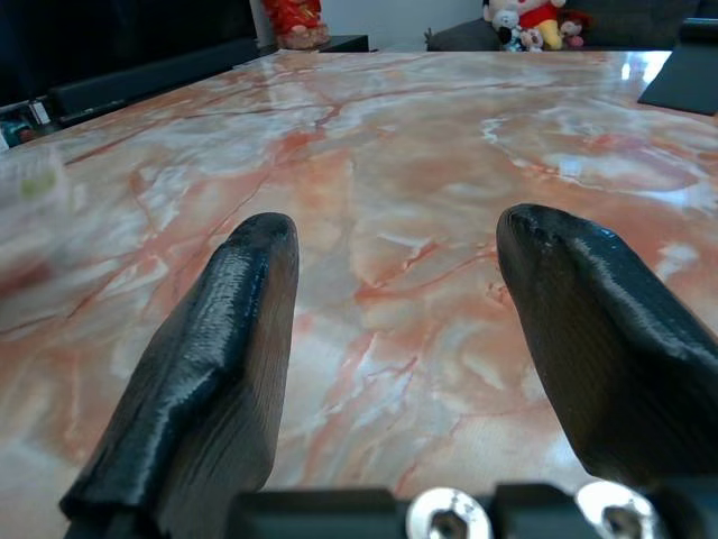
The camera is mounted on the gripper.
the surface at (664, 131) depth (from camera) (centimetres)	36.3
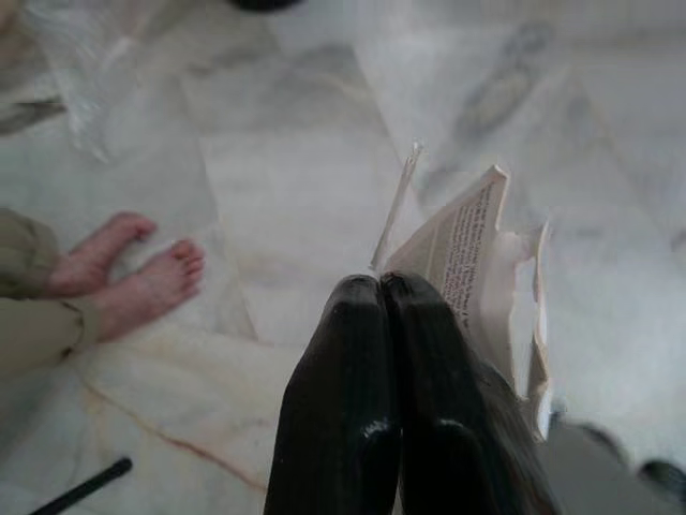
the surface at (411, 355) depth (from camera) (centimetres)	6.5
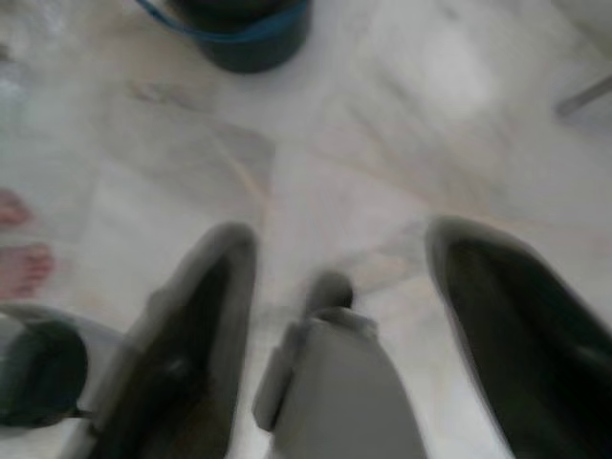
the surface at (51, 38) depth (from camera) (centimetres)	80.0
